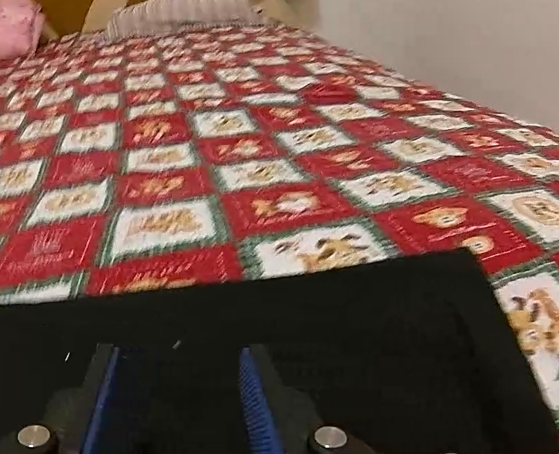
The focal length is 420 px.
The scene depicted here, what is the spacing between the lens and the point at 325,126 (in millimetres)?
543

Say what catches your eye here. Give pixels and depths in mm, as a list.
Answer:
- quilt [311,212]: 300 mm
- striped pillow [180,12]: 1382 mm
- bed [242,157]: 456 mm

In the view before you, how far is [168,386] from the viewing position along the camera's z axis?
0.152m

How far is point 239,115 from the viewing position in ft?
1.916

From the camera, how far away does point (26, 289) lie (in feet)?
0.765

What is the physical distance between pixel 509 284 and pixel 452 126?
36.4cm

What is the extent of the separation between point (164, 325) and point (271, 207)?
0.158 metres

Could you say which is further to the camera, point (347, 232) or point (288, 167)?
point (288, 167)

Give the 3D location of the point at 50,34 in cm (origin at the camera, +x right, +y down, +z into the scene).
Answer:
(-91.5, -83.8, 146.3)

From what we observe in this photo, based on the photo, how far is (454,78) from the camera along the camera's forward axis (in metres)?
1.674

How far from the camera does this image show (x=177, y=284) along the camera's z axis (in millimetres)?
225

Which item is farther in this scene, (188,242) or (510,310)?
(188,242)

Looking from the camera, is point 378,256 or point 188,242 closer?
point 378,256

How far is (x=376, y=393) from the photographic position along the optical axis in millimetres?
152

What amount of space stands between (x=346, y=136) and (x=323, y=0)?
5.237 feet

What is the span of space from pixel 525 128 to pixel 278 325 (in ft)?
1.789

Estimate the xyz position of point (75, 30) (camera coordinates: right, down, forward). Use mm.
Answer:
(-824, -864, 1519)

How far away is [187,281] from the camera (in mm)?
227
